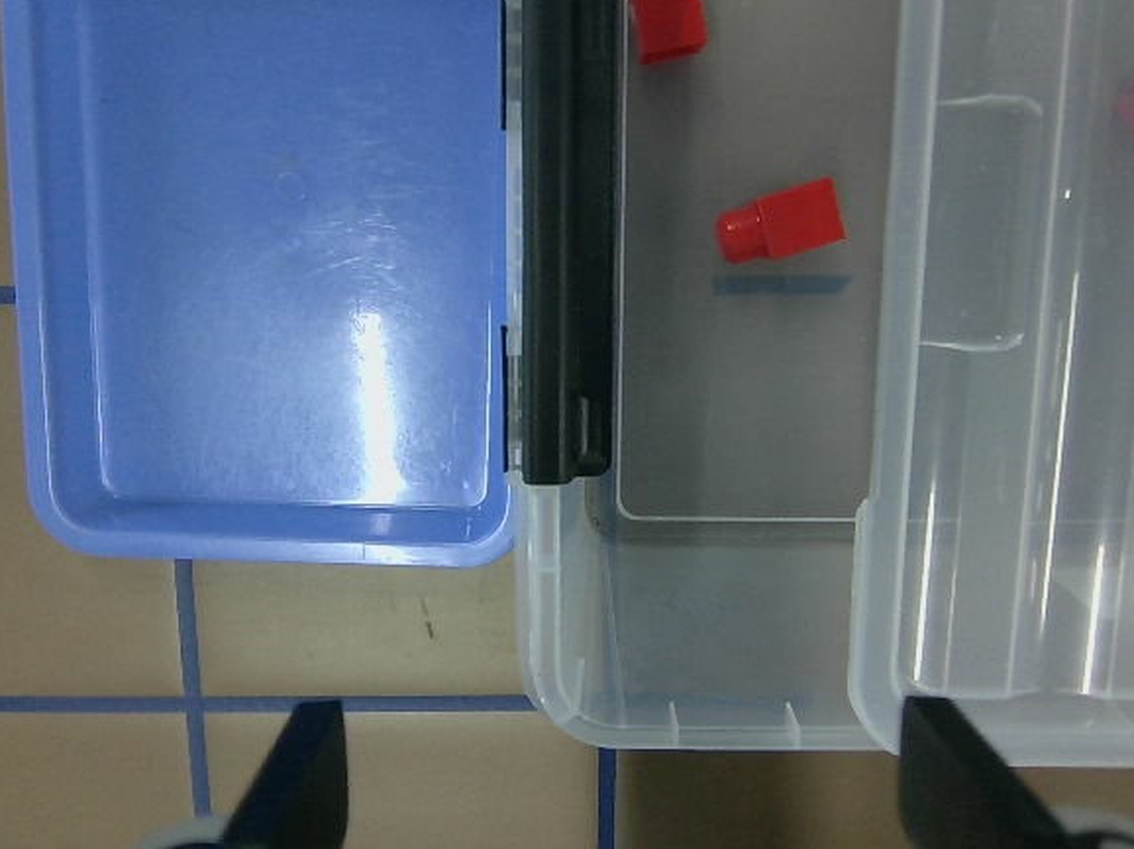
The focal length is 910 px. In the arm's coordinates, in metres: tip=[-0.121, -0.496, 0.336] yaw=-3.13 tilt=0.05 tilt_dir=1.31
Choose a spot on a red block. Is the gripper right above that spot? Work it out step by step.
Red block: pixel (795, 220)
Going straight down, the gripper lands at: (599, 471)
Error right in the image ≈ 0.099 m
Error up in the image ≈ 0.090 m
Image right, in the arm's axes = (cos(yaw), sin(yaw)) = (cos(-3.13), sin(-3.13)) = (-1.000, -0.012)
Image up, in the arm's axes = (-sin(yaw), cos(yaw)) = (0.012, -1.000)
Move = error right × image right + error up × image up = 0.099 × (-1.000, -0.012) + 0.090 × (0.012, -1.000) = (-0.098, -0.091) m
Target = tip + move = (-0.121, -0.496) + (-0.098, -0.091) = (-0.219, -0.587) m
Distance to move = √((-0.098)² + (-0.091)²) = 0.134 m
Lined up (within 0.02 m)? 0.134 ≥ 0.02, so no
